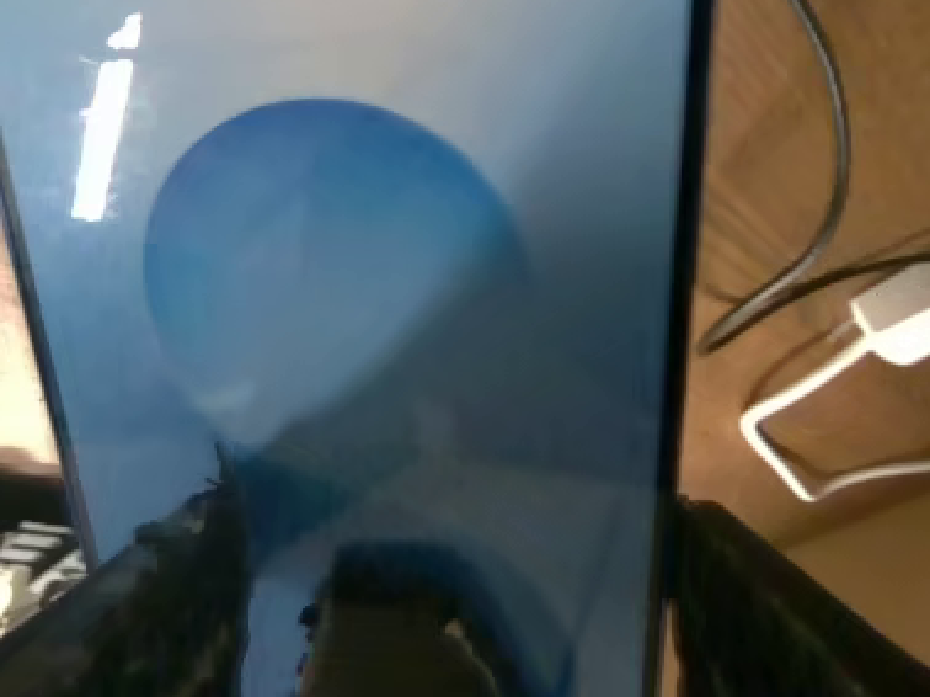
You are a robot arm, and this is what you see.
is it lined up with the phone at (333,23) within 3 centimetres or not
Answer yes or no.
No
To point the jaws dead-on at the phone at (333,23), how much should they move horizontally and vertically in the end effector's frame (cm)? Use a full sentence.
The in-plane displacement from the gripper axis to the phone at (333,23) amounts to 1.2 centimetres left and 5.9 centimetres up.
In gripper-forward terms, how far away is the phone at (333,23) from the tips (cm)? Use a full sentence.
The remaining forward travel before the fingers are even with the phone at (333,23) is 0.6 centimetres.
